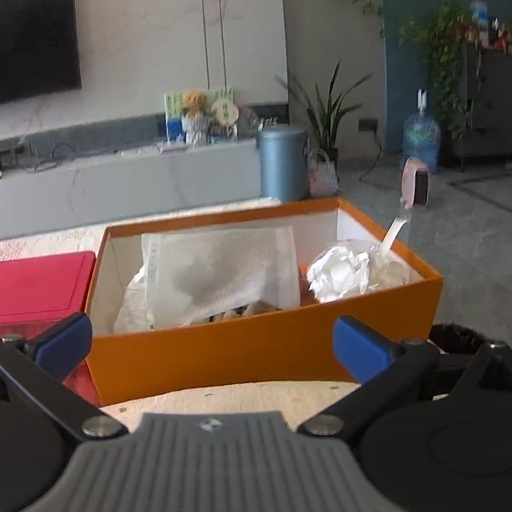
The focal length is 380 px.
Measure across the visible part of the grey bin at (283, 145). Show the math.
Real span ≈ 23.5 cm
Edges: (261, 163), (306, 163)
Span in the image = 306 - 261 = 45 px
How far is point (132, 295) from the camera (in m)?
0.337
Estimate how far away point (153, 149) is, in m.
1.999
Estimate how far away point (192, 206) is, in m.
2.037
